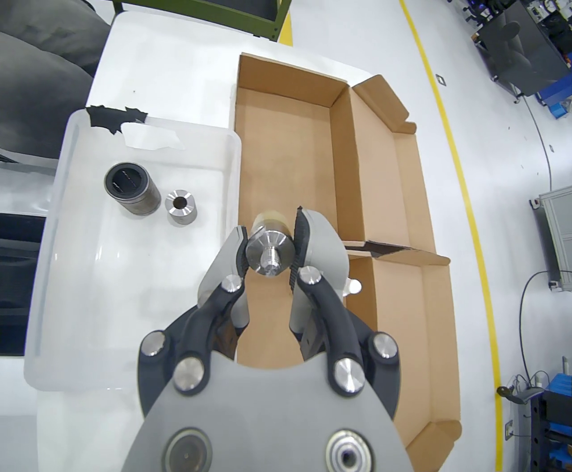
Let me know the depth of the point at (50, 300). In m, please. 0.26 metres.
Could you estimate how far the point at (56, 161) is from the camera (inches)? 19 inches.
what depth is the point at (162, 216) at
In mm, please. 326 millimetres.
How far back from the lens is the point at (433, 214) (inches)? 54 inches.
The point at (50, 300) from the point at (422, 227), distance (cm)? 68 centimetres.
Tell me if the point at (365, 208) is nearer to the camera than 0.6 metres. Yep.
